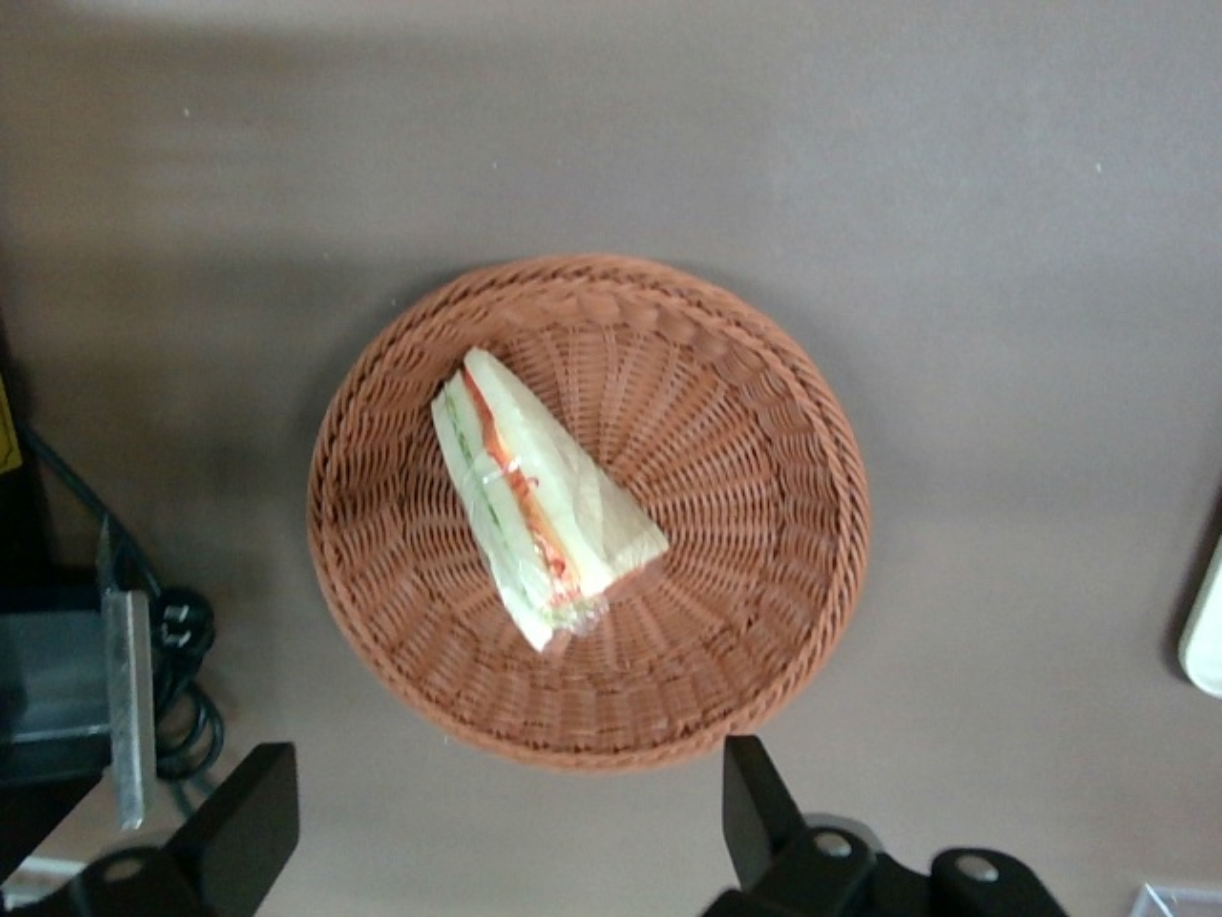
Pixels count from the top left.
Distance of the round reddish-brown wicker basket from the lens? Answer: 407 millimeters
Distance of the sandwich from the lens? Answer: 330 millimeters
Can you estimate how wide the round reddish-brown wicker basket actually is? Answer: 290 millimeters
